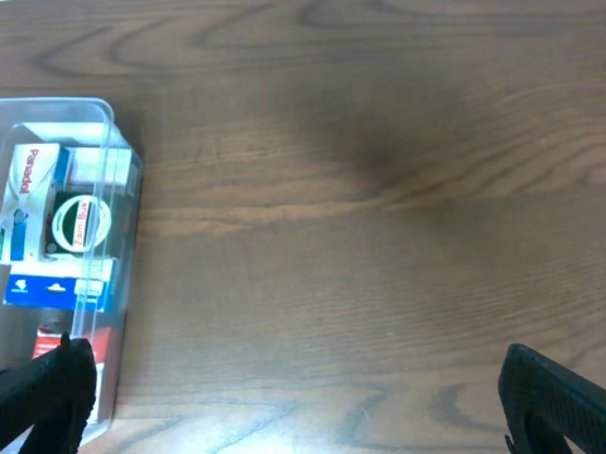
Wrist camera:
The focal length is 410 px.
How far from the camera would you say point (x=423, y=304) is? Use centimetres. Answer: Approx. 41.2 centimeters.
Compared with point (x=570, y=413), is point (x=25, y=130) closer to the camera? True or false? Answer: False.
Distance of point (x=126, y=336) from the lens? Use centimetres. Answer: Approx. 41.3 centimeters.
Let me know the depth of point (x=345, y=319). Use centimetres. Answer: Approx. 41.0 centimeters.
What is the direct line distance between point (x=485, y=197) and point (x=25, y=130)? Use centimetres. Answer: Approx. 48.1 centimeters.
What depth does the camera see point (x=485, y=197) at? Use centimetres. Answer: Approx. 43.8 centimeters.
